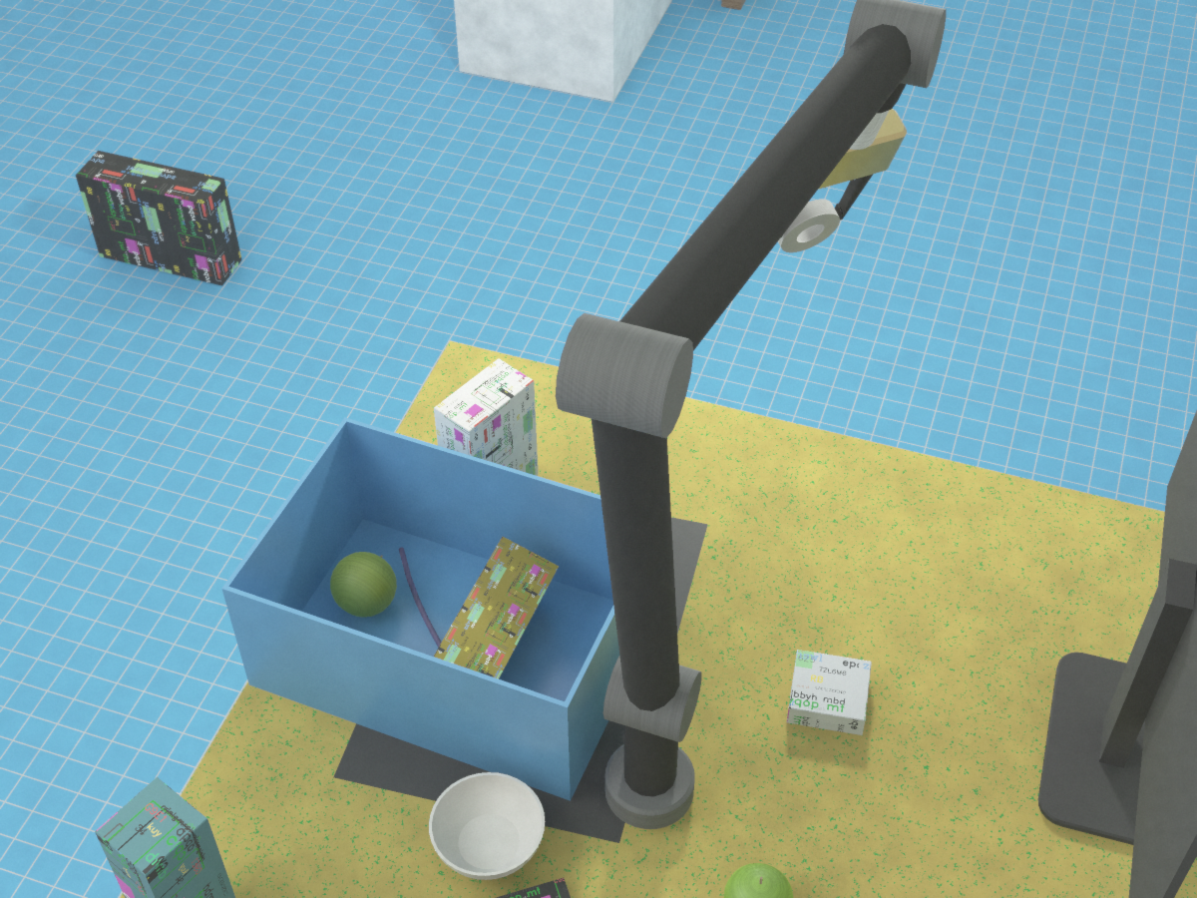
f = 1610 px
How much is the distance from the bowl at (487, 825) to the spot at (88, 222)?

The distance is about 2.35 m.

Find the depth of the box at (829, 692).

I'd estimate 1.71 m.

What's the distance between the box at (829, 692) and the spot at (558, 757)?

The distance is about 0.31 m.

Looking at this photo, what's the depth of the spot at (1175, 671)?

Somewhere near 1.50 m.

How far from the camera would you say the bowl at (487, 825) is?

Around 1.63 m.

